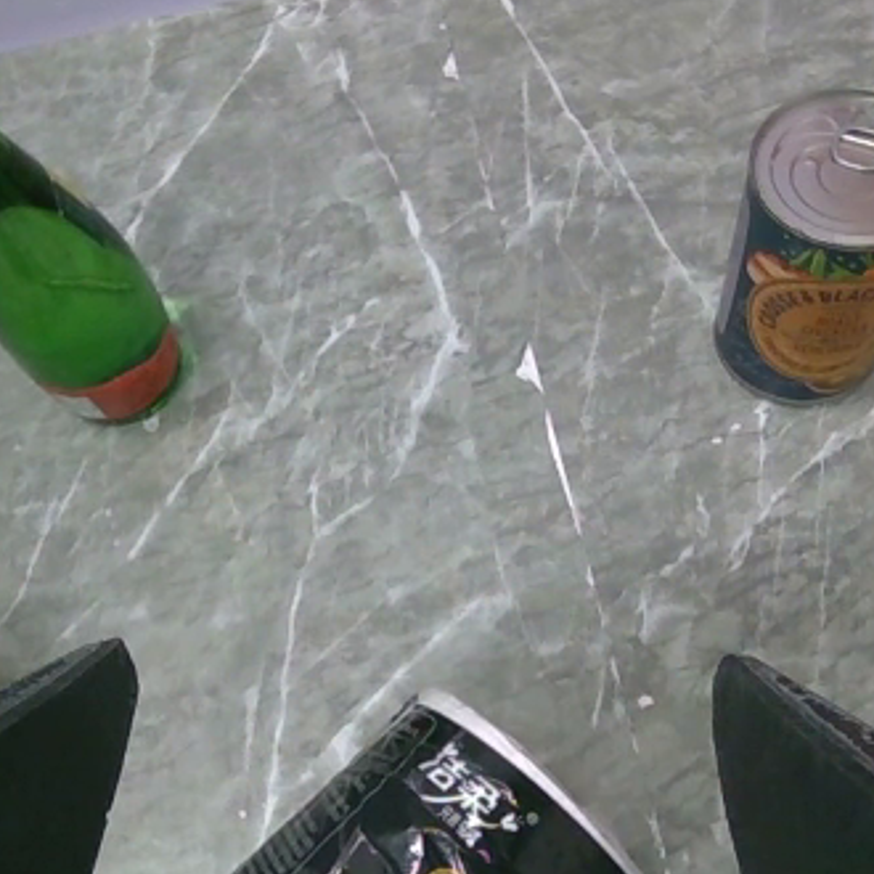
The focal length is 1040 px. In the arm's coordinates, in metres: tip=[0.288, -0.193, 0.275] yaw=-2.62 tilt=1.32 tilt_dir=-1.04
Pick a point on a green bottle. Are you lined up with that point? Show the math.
Green bottle: pixel (54, 279)
Spot straight below the gripper: (473, 857)
Offset right in the image: about -0.164 m
Offset up in the image: about 0.216 m
Image right, in the arm's axes = (cos(yaw), sin(yaw)) = (cos(-2.62), sin(-2.62)) = (-0.867, -0.498)
Image up, in the arm's axes = (-sin(yaw), cos(yaw)) = (0.498, -0.867)
Move = offset right * image right + offset up * image up = -0.164 * (-0.867, -0.498) + 0.216 * (0.498, -0.867) = (0.250, -0.106) m
New position = tip + move = (0.288, -0.193) + (0.250, -0.106) = (0.538, -0.299) m
Length of the move = sqrt(0.250^2 + (-0.106)^2) = 0.272 m
Lined up (within 0.02 m)? 0.272 >= 0.02, so no
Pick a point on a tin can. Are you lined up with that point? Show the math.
Tin can: pixel (854, 176)
Spot straight below the gripper: (473, 857)
Offset right in the image: about 0.136 m
Offset up in the image: about 0.233 m
Image right, in the arm's axes = (cos(yaw), sin(yaw)) = (cos(-2.62), sin(-2.62)) = (-0.867, -0.498)
Image up, in the arm's axes = (-sin(yaw), cos(yaw)) = (0.498, -0.867)
Move = offset right * image right + offset up * image up = 0.136 * (-0.867, -0.498) + 0.233 * (0.498, -0.867) = (-0.002, -0.270) m
New position = tip + move = (0.288, -0.193) + (-0.002, -0.270) = (0.286, -0.463) m
Length of the move = sqrt((-0.002)^2 + (-0.270)^2) = 0.270 m
Lined up (within 0.02 m)? 0.270 >= 0.02, so no
